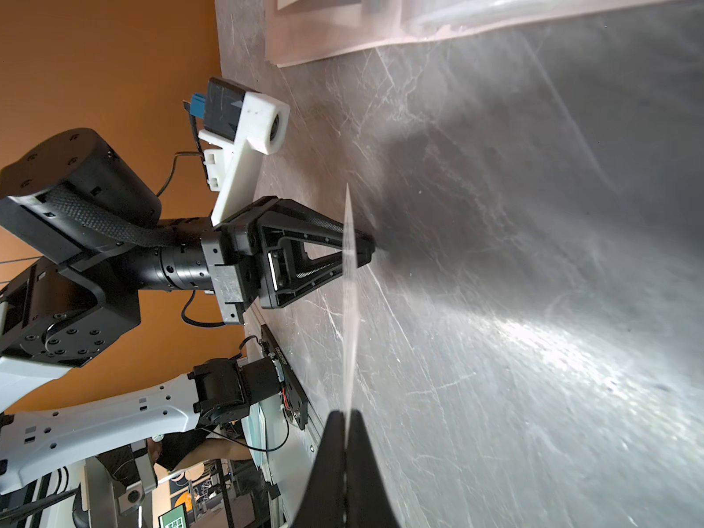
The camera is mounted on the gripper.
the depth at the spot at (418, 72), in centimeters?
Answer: It's about 16.7 cm away.
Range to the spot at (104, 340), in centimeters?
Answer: Estimated at 23.0 cm.
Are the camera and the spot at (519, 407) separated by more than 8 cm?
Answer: yes
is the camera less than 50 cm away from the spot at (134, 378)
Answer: no
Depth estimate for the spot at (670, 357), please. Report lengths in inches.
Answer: 4.1 in.
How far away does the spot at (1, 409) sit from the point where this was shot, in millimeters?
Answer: 241 mm from the camera.
